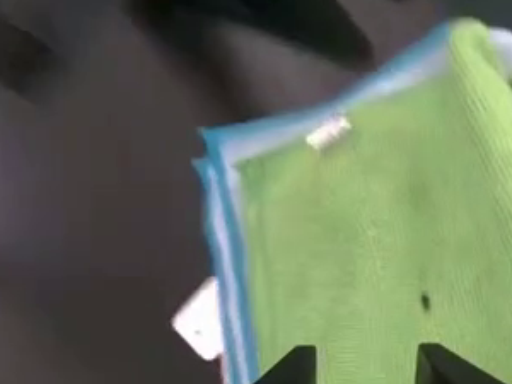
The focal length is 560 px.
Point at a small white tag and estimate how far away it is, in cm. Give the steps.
Location: (330, 132)
Edges: (311, 145), (346, 120)
Span in pixels = sqrt((346 - 311)**2 + (145 - 120)**2) = 43 px
True span ~ 2.0 cm
Distance = focal length * true span / span in pixels = 560 * 2.0 / 43 = 26.0 cm
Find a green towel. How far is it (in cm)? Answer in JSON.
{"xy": [424, 229], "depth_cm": 23.3}
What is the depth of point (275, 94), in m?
0.35
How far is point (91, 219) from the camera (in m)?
0.36
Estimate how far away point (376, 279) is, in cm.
23.2
